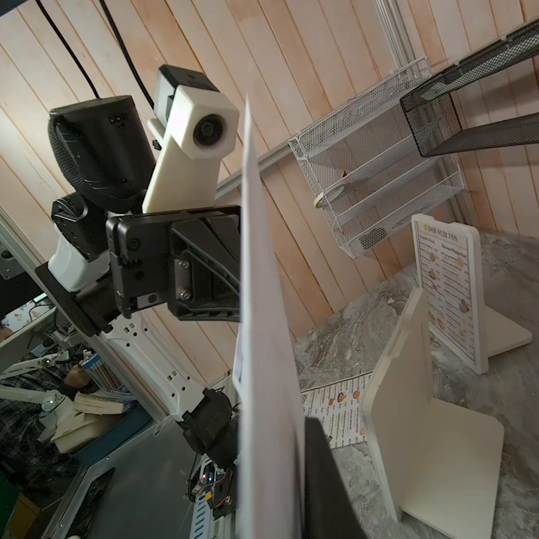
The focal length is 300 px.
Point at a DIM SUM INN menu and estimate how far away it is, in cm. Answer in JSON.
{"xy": [446, 244], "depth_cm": 47.0}
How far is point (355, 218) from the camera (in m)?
0.772
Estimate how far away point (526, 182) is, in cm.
64.8
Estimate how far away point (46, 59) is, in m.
0.638
